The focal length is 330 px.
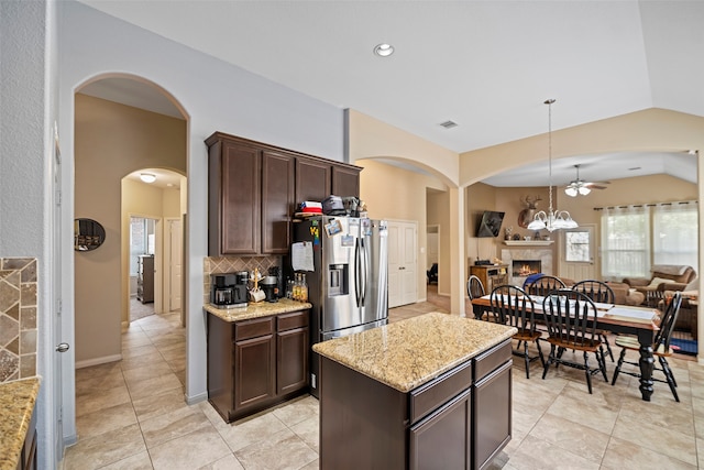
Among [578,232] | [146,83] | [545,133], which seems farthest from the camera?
[578,232]

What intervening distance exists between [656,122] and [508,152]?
190cm

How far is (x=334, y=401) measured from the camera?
172cm

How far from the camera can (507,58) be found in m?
3.13

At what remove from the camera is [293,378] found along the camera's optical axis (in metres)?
3.02

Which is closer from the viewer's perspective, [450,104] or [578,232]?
[450,104]

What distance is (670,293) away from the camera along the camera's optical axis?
607 centimetres

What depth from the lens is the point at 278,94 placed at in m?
3.63

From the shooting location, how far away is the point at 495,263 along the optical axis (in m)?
9.36

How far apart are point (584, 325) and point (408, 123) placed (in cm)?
336

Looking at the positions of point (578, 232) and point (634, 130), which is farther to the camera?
point (578, 232)

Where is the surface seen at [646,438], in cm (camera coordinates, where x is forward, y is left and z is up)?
(249, -226, -156)

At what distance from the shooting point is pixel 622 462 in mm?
2230

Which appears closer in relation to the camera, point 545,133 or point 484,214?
point 545,133

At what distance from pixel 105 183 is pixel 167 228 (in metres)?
3.24

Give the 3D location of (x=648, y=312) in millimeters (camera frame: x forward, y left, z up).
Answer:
(3529, -3218, -836)

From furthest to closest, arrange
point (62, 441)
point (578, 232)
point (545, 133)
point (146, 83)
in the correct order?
1. point (578, 232)
2. point (545, 133)
3. point (146, 83)
4. point (62, 441)

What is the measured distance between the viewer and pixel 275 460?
2.24 m

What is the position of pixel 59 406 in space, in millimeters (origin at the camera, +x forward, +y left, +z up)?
(2207, 1983, -1165)

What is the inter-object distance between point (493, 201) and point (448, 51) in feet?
25.7

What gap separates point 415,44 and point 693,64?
2570mm

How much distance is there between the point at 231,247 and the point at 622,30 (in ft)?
12.5

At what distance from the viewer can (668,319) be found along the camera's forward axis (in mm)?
3221
